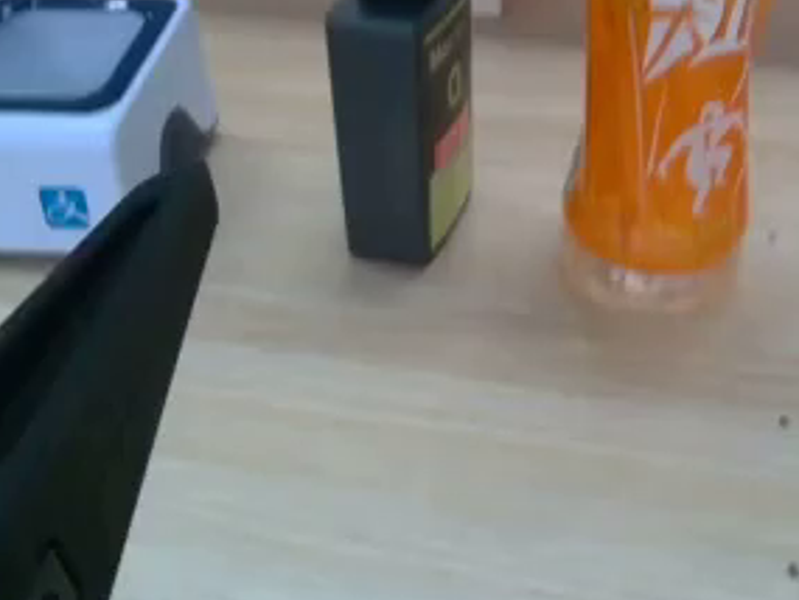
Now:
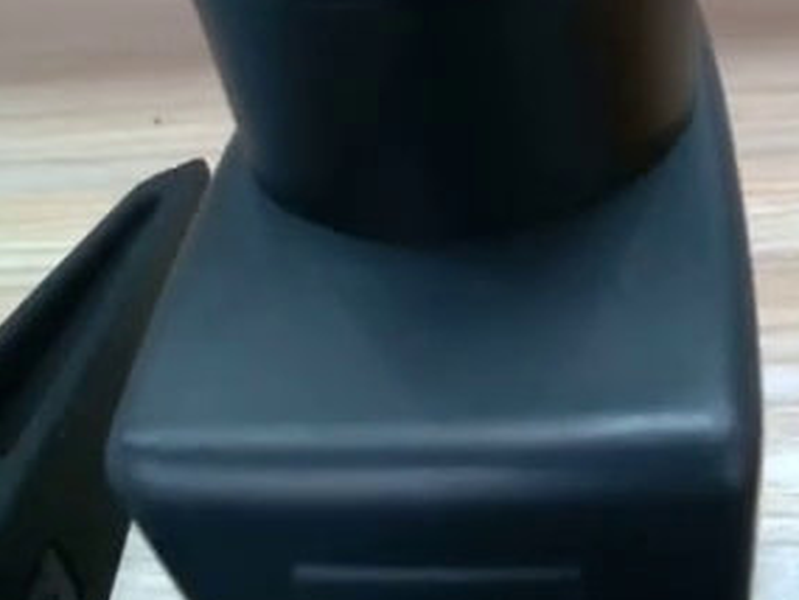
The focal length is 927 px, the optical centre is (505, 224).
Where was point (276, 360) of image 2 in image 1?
[359, 19]
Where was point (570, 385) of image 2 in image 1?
[407, 27]
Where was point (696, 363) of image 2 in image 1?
[428, 27]
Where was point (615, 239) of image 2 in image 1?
[423, 13]
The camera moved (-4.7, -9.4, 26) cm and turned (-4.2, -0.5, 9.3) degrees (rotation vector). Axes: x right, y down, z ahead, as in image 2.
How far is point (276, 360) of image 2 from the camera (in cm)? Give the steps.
Match in image 1: (359, 19)
Lens distortion: small
Corrected for the turn = (359, 19) rotated by (4.2, 0.5, -9.3) degrees = (327, -27)
Disparity in y = -27 − 360 = -387 px
Pixels from centre = -27 − 224 = -251 px
Depth = (focal length × move down − pixels from centre × move ahead) ÷ disparity = (927 × (-9.4) − (-251) × 26) ÷ (-387) = (-8713.8 − (-6526)) ÷ (-387) = -2187.8 ÷ (-387) = 5.7 cm
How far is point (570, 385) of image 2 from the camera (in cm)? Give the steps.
Match in image 1: (407, 27)
Lens distortion: small
Corrected for the turn = (407, 27) rotated by (4.2, 0.5, -9.3) degrees = (377, -26)
Disparity in y = -26 − 385 = -411 px
Pixels from centre = -26 − 224 = -250 px
Depth = (focal length × move down − pixels from centre × move ahead) ÷ disparity = (927 × (-9.4) − (-250) × 26) ÷ (-411) = (-8713.8 − (-6500)) ÷ (-411) = -2213.8 ÷ (-411) = 5.4 cm
